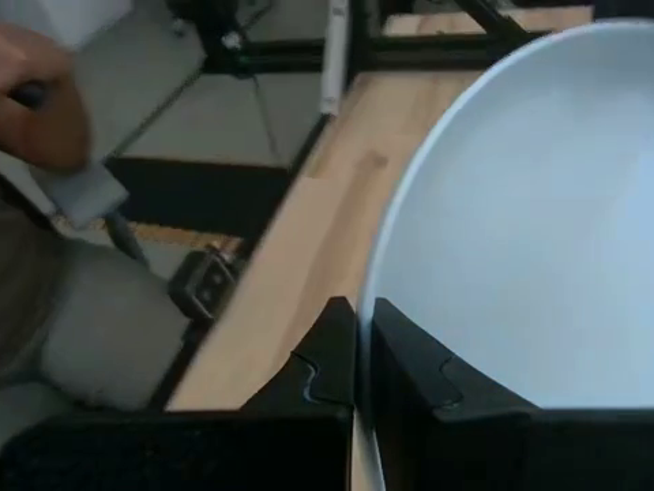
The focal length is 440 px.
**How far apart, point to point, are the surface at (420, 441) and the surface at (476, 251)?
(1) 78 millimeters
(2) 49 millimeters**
1

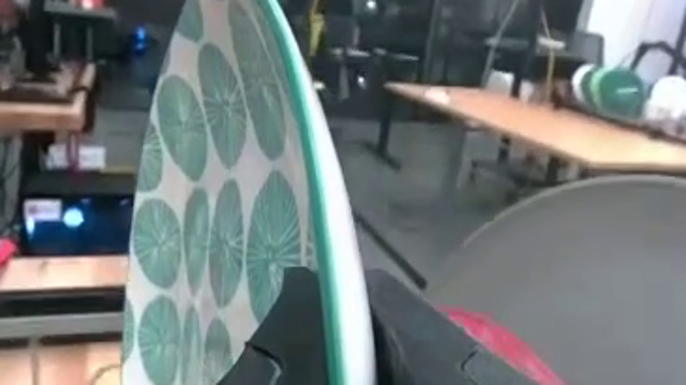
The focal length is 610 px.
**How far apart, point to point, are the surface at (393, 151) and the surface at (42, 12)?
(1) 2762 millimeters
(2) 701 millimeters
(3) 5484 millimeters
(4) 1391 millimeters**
1

